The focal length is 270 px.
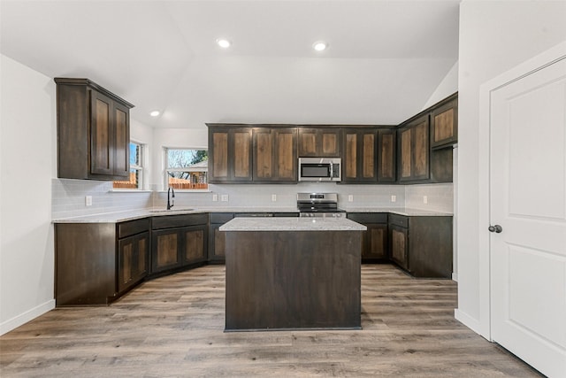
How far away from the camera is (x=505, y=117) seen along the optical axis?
2082 mm

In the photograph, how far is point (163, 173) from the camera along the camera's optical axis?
4.98 m

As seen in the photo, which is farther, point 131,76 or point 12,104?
point 131,76

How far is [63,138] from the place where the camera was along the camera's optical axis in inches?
112

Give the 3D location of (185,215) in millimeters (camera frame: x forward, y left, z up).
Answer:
(4113, 1513, -411)

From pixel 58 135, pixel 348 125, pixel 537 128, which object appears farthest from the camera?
pixel 348 125

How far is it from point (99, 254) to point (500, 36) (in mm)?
4268

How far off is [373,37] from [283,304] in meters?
3.04

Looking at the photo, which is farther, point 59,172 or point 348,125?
point 348,125

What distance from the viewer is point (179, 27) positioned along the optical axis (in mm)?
2979

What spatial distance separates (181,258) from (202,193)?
133cm

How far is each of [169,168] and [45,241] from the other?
2494 millimetres

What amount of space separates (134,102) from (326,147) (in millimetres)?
3098

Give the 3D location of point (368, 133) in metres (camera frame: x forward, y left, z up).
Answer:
(4.71, -1.51, 0.99)

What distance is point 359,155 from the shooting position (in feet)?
15.5

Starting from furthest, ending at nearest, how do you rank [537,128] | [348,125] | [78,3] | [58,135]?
[348,125], [58,135], [78,3], [537,128]

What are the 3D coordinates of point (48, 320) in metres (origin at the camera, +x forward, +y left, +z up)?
(2.54, 2.24, -1.26)

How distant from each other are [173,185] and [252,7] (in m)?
3.37

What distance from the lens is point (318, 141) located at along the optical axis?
15.4ft

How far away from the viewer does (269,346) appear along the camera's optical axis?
212 centimetres

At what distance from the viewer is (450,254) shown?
147 inches

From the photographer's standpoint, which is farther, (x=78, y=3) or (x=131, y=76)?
(x=131, y=76)

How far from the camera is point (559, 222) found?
5.64 ft
